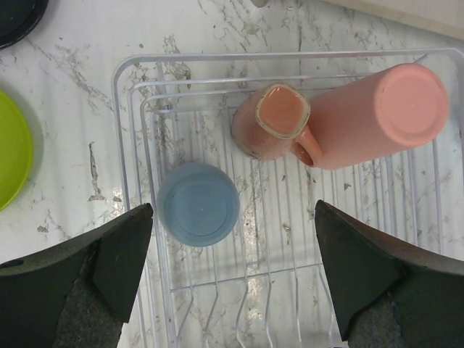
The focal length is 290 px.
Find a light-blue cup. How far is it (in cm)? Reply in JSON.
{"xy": [197, 199], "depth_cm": 19.9}
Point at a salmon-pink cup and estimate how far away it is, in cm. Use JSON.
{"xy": [384, 114], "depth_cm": 19.7}
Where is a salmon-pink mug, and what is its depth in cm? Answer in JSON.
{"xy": [270, 123], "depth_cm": 22.8}
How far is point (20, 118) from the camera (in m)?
0.273
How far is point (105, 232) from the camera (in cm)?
10.2
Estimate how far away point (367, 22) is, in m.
0.360
